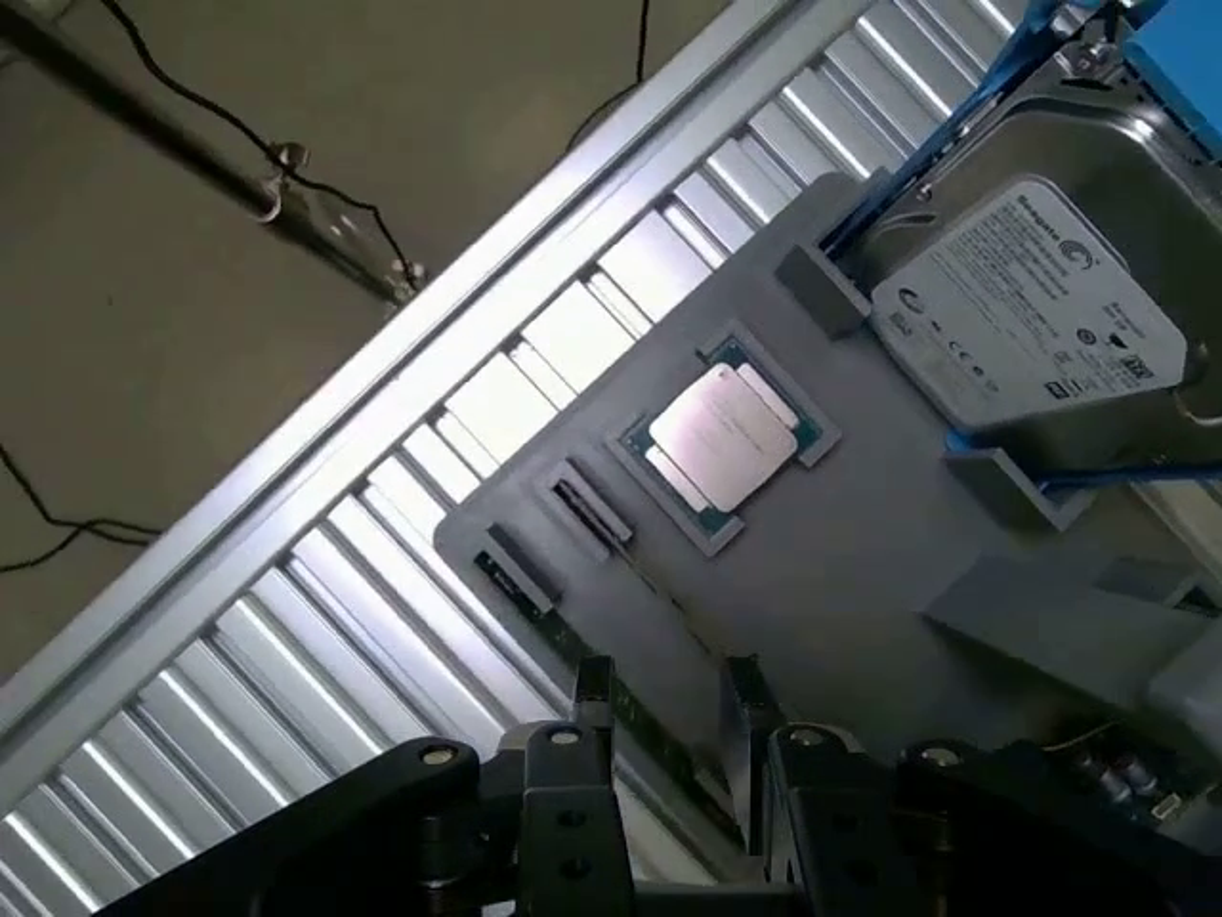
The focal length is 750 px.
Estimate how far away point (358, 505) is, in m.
0.288
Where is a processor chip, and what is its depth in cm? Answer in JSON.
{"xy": [726, 436], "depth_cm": 26.3}
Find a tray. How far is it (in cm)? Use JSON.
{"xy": [862, 572], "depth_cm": 27.6}
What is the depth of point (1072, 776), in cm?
22.1
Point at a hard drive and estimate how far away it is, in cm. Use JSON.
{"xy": [1032, 306], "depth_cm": 18.8}
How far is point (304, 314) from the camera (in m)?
1.108
